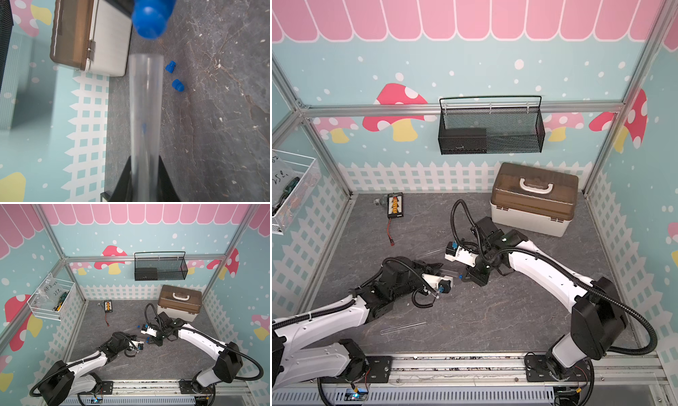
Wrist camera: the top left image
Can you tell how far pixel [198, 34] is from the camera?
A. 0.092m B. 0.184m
B
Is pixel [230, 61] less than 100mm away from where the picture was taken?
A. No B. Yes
A
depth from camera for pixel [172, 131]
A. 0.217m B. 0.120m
A
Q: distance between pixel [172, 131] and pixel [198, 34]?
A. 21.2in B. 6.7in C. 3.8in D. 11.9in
B
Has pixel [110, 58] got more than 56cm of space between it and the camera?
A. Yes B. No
B
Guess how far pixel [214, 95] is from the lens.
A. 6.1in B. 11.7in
A
